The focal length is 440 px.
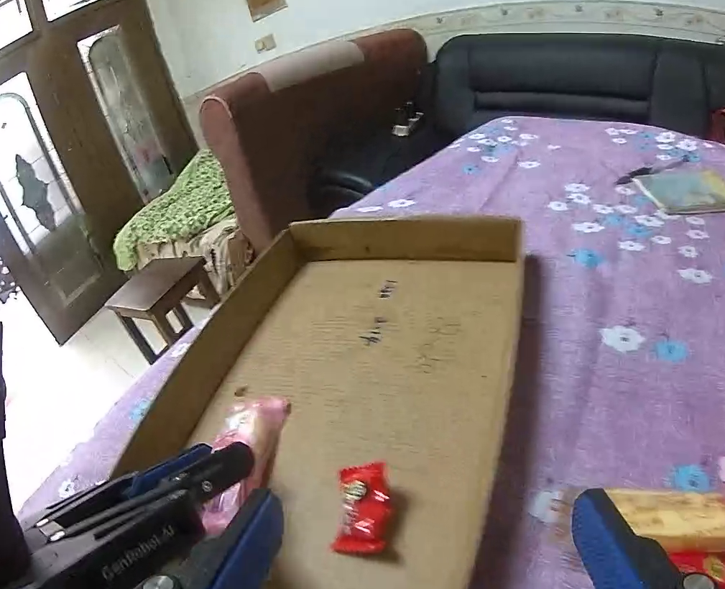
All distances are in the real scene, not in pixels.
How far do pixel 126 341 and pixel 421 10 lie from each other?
7.081 feet

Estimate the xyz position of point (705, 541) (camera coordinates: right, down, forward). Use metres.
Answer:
(0.134, 0.093, 0.114)

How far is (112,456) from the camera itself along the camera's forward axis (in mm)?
280

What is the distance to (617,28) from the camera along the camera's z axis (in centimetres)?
118.8

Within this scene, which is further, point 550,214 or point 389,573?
point 550,214

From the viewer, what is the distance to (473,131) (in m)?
0.635

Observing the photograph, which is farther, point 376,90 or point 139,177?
point 139,177

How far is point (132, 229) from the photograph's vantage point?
87.38 inches

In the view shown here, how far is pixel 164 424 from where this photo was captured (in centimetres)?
26.1

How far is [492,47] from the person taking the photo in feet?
4.561

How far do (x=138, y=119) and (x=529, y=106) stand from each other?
269.3 centimetres

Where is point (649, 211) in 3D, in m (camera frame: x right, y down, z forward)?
(0.268, -0.092, 0.356)

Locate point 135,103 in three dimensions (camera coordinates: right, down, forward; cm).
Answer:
(-167.7, -144.7, 271.5)

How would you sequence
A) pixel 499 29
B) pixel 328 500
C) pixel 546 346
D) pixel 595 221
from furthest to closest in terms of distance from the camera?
pixel 499 29
pixel 595 221
pixel 546 346
pixel 328 500

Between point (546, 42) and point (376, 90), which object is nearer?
point (546, 42)

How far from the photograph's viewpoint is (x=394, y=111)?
1.623 m

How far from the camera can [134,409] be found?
1.031 feet

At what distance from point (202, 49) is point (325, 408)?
124.27 inches

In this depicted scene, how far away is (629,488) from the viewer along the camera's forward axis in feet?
0.542

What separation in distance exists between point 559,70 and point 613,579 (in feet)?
5.067

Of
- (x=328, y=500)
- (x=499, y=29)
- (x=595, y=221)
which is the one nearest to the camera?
(x=328, y=500)

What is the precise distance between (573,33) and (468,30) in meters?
0.467

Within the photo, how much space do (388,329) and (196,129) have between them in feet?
11.010
